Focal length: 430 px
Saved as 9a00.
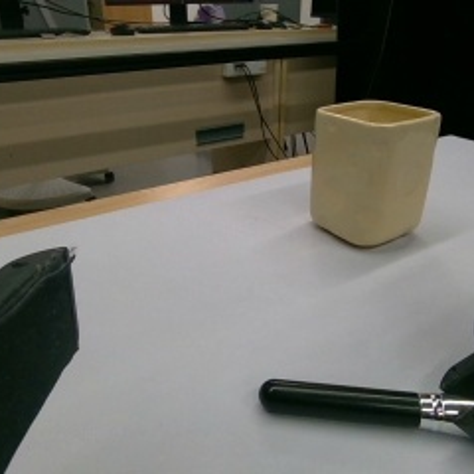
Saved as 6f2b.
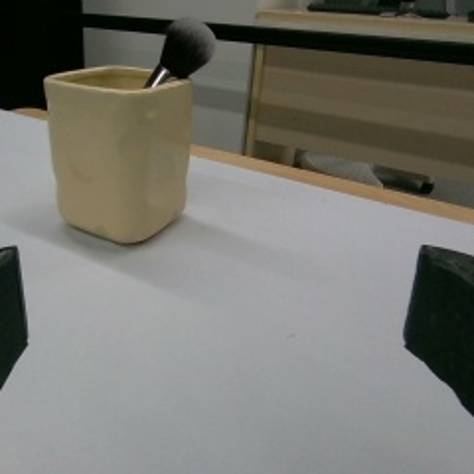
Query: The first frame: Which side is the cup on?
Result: right
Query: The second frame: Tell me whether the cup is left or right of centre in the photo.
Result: left
